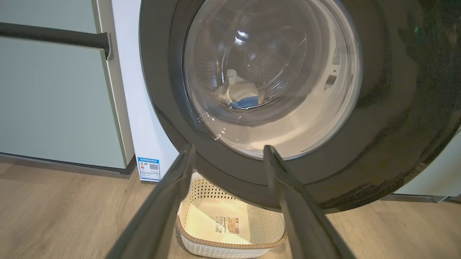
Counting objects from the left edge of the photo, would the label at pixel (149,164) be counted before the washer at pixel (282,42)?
yes
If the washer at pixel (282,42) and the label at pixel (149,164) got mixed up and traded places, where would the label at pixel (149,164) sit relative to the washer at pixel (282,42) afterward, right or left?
right
